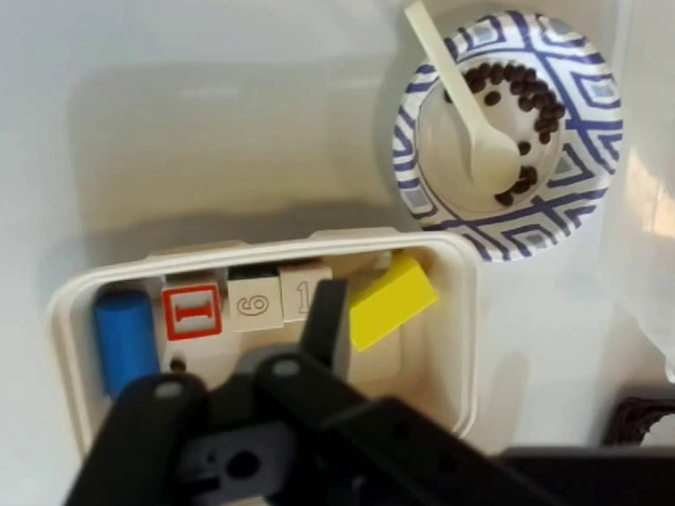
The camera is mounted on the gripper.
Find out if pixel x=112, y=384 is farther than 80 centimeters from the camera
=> Nope.
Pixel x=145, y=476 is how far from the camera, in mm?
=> Looks like 92 millimeters.
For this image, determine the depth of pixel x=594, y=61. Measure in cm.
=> Depth: 37.9 centimeters.
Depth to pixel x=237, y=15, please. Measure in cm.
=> 36.6 centimeters, roughly.
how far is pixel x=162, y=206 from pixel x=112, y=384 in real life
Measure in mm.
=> They're about 106 millimeters apart.
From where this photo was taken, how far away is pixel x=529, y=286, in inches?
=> Pixel x=529, y=286 sits about 18.0 inches away.
